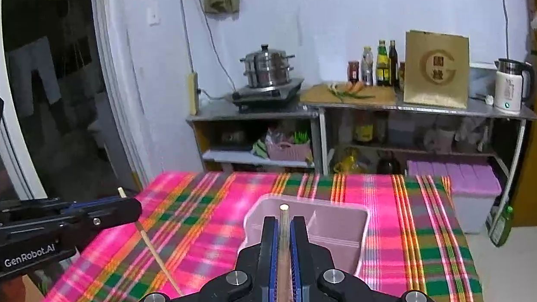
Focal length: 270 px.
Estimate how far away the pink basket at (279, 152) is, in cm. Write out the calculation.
True size ≈ 22.5 cm
Edge pixels: (267, 152), (311, 151)
Apparent size = √((311 − 267)² + (152 − 151)²) = 44 px
Distance = focal length × true size ÷ apparent size = 270 × 22.5 ÷ 44 = 138.1 cm
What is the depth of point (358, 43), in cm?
137.4
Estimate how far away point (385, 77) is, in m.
1.356
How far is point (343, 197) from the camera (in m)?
0.561
